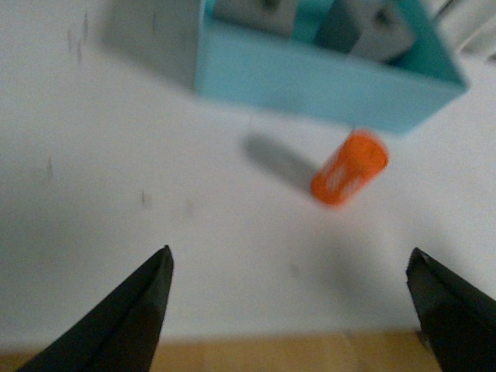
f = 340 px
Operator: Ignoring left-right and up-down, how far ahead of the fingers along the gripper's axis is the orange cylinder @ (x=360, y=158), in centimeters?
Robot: 19.7
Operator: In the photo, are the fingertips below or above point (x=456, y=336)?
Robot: above
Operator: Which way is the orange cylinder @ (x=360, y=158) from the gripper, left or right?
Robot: right
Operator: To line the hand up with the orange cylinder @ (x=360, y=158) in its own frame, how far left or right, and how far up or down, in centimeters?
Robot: right: 8.9; down: 6.6
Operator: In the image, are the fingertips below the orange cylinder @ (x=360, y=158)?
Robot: yes
